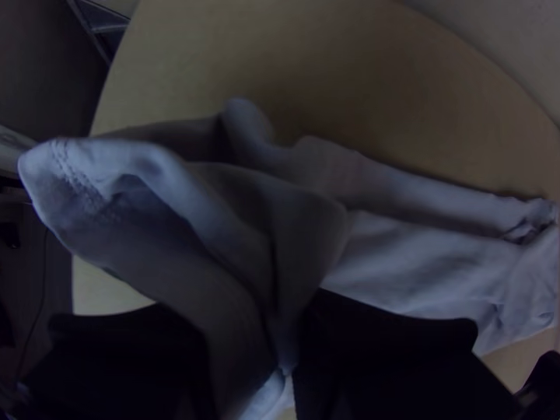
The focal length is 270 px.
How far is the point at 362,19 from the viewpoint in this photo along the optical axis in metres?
0.21

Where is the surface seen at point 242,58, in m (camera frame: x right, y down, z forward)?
(-0.027, -0.116, 0.181)

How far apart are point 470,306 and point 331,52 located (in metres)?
0.27

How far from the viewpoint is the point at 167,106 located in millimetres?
168

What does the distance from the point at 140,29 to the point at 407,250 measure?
0.923 ft

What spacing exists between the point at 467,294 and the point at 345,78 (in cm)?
22.3

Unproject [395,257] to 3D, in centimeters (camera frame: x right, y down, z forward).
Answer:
(8.5, 3.5, 18.3)

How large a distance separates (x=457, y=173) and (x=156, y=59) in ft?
0.93

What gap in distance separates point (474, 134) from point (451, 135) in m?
0.05

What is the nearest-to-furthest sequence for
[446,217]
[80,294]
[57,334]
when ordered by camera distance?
[57,334]
[80,294]
[446,217]

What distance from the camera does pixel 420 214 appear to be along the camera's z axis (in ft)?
0.64

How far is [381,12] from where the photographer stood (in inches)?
8.55

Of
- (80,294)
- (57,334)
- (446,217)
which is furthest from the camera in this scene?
(446,217)

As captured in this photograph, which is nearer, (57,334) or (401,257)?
(57,334)

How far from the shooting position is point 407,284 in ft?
0.61

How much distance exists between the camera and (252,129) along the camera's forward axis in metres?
0.15

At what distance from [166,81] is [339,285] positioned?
191mm

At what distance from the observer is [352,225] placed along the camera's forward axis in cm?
17.7

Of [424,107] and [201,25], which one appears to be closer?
[201,25]

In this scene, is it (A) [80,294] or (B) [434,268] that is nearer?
(A) [80,294]

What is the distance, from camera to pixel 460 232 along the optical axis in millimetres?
206

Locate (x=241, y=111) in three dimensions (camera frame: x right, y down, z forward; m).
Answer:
(-0.022, -0.058, 0.151)

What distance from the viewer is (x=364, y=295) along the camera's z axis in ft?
0.59
